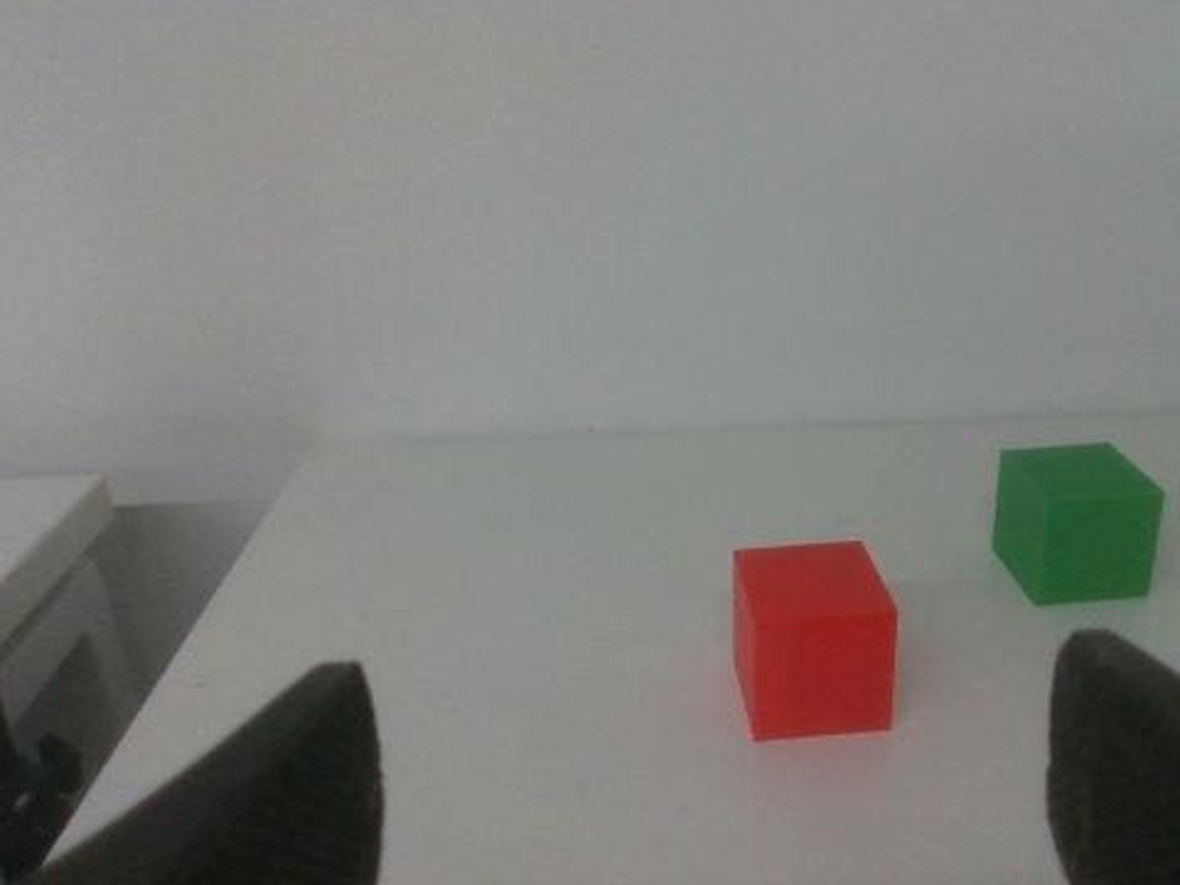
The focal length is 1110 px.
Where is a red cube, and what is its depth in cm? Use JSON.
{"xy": [817, 642], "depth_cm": 38.0}
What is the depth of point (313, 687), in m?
0.107
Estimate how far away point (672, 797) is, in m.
0.376
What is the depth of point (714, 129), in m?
0.595
